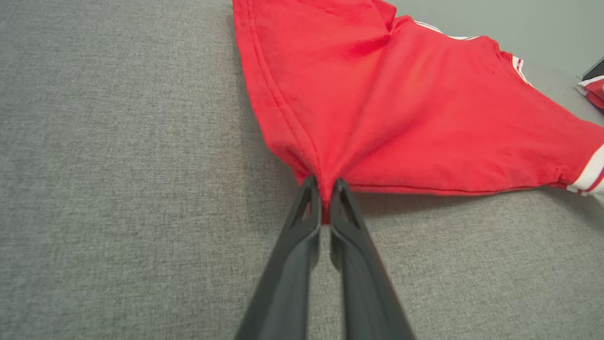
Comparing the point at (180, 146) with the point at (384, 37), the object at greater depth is the point at (384, 37).
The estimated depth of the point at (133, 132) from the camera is 161 mm.
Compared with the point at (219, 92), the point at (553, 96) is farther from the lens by 200 mm.
